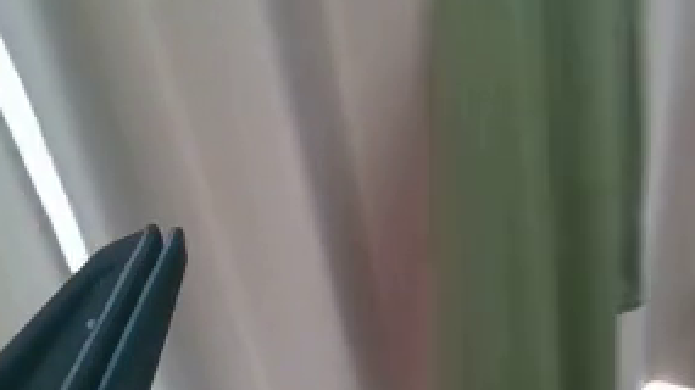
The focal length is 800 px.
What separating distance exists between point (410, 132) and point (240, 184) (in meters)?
0.168

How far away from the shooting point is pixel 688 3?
795mm

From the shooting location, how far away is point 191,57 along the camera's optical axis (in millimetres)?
668

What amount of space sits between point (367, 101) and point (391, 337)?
0.908 ft

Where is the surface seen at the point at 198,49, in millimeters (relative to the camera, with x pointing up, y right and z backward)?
(116, -118, -665)

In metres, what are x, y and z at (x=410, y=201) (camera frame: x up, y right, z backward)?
(-0.006, 0.066, -0.797)

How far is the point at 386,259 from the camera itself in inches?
32.35

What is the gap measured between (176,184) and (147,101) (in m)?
0.079

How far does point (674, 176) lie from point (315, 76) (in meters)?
0.452

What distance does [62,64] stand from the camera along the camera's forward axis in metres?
0.605

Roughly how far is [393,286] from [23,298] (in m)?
0.359

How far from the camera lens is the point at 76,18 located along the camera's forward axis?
62.1cm

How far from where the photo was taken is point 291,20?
2.220 feet

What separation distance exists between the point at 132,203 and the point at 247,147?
0.108 meters

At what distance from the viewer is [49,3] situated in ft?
1.951

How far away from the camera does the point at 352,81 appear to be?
72.7cm

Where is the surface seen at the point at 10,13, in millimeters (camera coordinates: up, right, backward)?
(121, -225, -568)

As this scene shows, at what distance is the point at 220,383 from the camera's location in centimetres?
81.5
